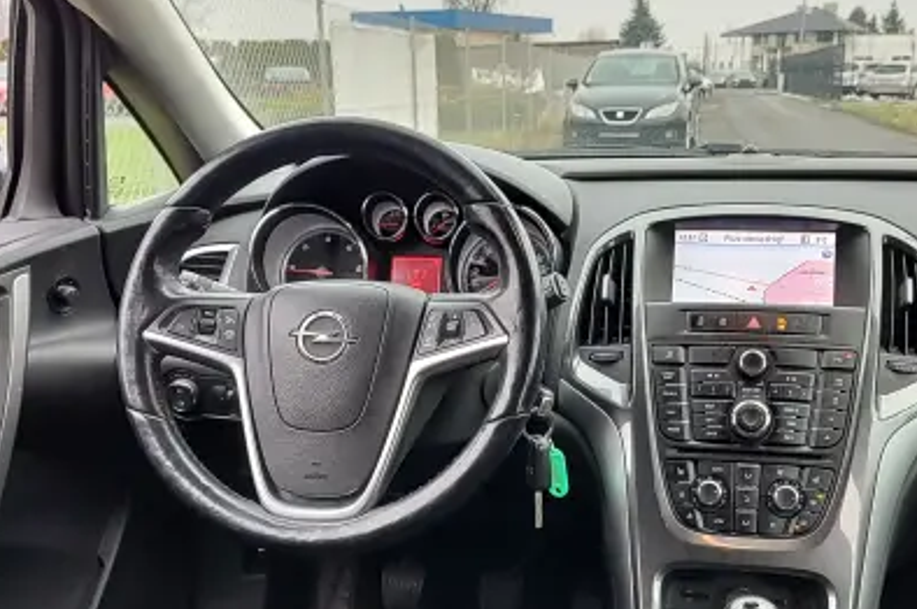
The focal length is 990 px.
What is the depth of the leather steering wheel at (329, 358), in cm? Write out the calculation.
Edge pixels: (118, 326), (546, 326)
Physical size ≈ 37.9 cm
Apparent size = 546 − 118 = 428 px
Distance from the camera = focal length × physical size / apparent size = 990 × 37.9 / 428 = 87.7 cm
